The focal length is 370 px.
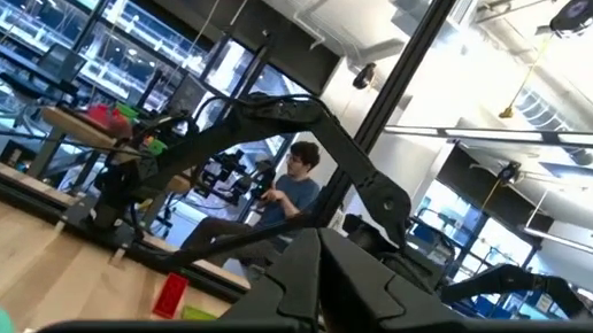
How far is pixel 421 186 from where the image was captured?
444.9 cm

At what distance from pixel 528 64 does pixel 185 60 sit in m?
3.294

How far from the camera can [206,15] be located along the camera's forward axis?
4256 mm

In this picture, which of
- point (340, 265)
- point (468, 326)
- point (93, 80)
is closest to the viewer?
point (468, 326)

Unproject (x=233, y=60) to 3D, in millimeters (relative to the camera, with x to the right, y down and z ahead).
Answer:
(-723, -1215, 4303)

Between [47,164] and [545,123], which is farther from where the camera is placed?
[545,123]

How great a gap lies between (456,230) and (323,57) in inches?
108.71

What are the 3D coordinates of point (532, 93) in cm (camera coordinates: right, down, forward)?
(187.8, -57.8, 300.8)

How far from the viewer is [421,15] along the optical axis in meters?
2.734

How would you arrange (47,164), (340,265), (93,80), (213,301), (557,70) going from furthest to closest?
(93,80) → (557,70) → (47,164) → (213,301) → (340,265)

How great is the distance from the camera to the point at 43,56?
3.701 meters

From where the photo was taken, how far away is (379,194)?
50.8 cm

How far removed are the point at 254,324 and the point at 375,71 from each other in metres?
4.681

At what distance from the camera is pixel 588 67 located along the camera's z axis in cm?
277.2

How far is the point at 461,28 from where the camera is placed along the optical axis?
2.764 m

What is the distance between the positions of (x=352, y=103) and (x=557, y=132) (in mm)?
2331

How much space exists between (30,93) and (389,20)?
3562 mm

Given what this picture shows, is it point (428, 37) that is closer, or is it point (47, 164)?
point (428, 37)

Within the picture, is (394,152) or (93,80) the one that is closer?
(93,80)

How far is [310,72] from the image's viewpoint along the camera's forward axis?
461.8 cm

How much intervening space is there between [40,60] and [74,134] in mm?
2637

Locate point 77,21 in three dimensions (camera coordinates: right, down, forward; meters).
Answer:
(-2.268, -1.502, 3.820)

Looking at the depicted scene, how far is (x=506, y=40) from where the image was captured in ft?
9.997
